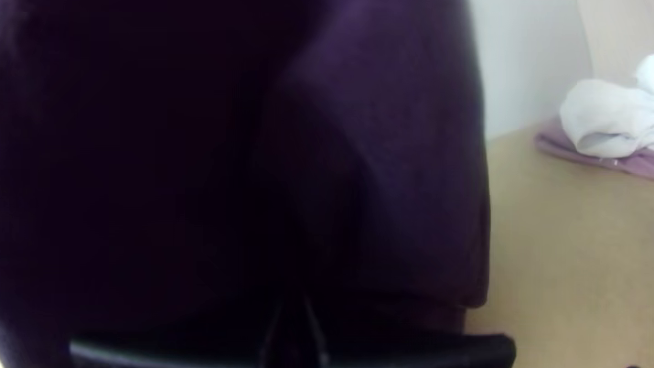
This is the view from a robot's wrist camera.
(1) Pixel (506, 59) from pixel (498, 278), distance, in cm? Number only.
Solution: 53.8
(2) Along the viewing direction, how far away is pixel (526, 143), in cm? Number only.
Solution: 40.9
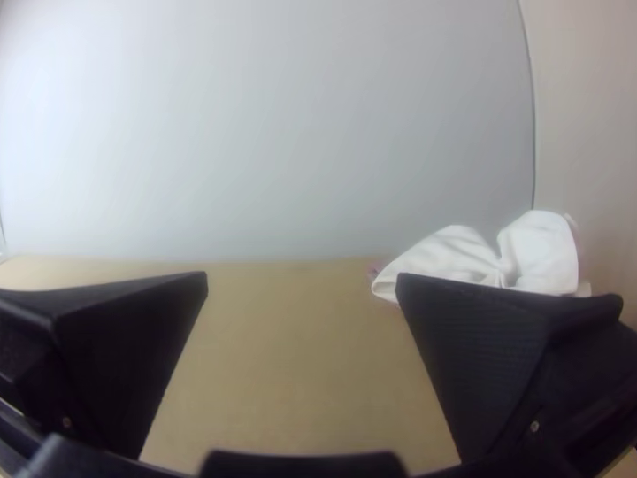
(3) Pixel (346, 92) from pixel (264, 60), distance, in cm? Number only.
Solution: 19.2
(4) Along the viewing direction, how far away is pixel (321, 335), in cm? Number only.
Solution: 36.1
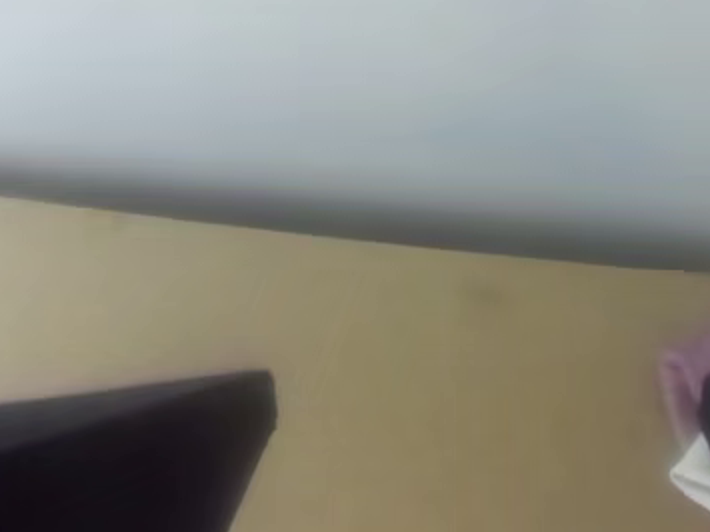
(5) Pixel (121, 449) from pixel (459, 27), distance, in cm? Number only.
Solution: 47.1
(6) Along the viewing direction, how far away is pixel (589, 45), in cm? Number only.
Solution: 47.3
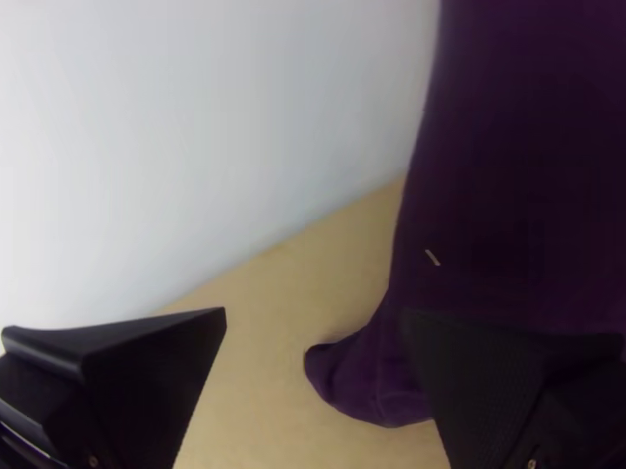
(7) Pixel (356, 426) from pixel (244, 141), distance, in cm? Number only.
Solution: 45.7
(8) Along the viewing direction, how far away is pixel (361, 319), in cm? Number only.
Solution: 28.6
